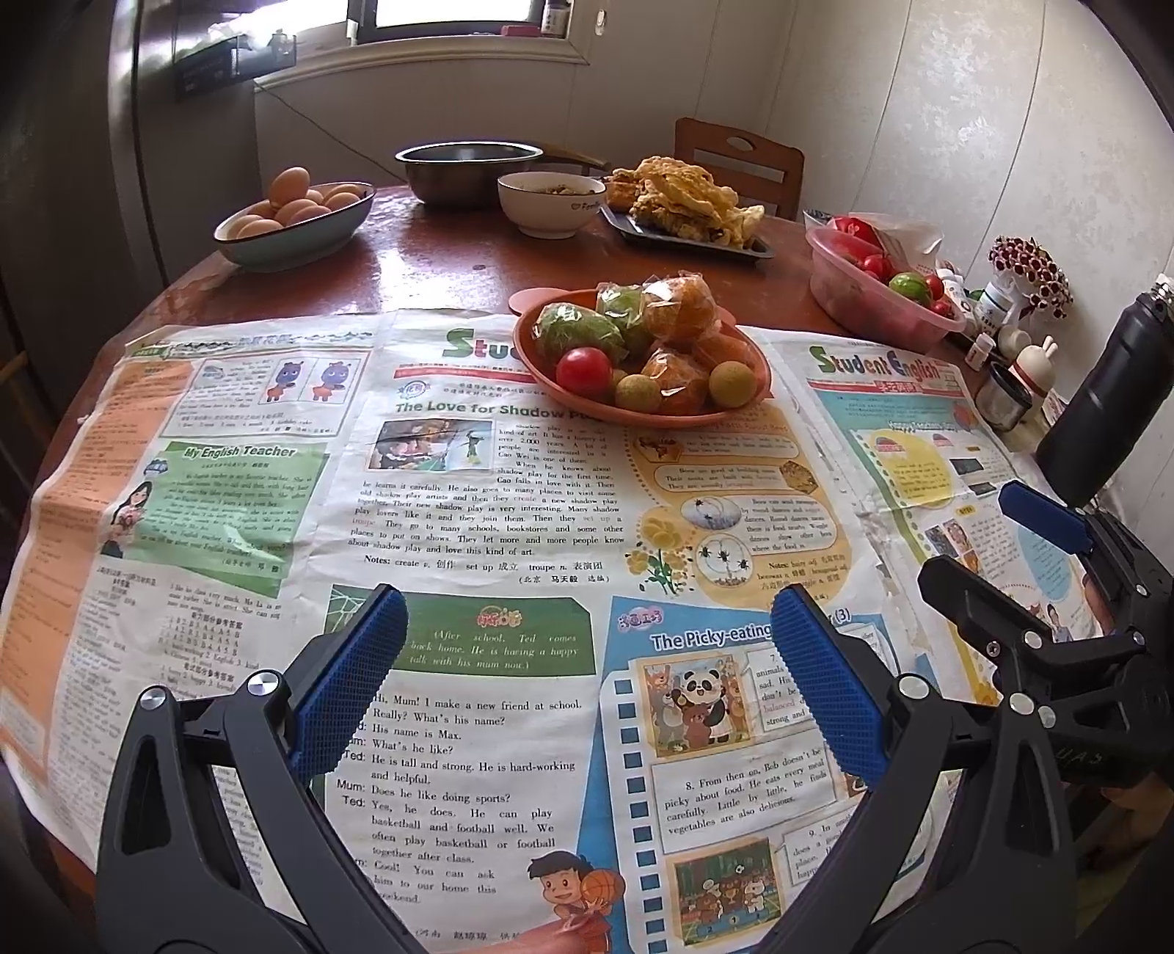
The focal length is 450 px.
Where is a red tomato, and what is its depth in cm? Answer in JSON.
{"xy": [585, 369], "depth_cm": 21.2}
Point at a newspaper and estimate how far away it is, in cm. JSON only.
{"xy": [588, 733], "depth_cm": 13.8}
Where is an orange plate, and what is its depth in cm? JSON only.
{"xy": [523, 332], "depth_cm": 24.7}
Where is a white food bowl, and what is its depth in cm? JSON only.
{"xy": [540, 213], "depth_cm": 38.3}
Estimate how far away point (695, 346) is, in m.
0.243
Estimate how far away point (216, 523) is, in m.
0.161
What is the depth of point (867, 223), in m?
0.430
